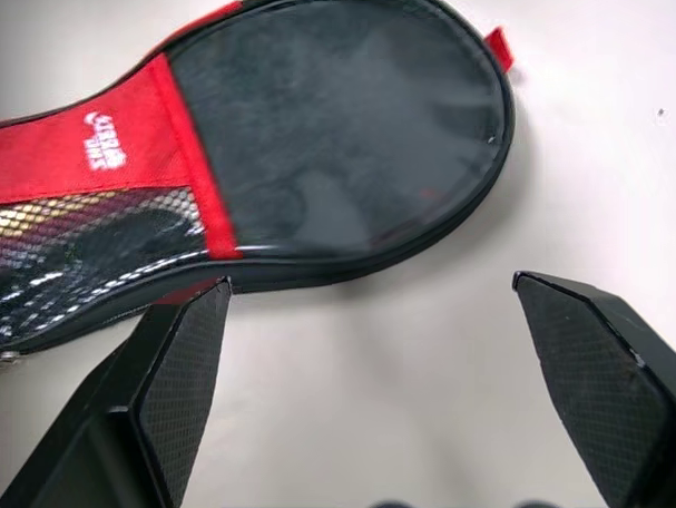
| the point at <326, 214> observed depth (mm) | 193 |
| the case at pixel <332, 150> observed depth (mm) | 210 |
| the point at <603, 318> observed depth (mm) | 75 |
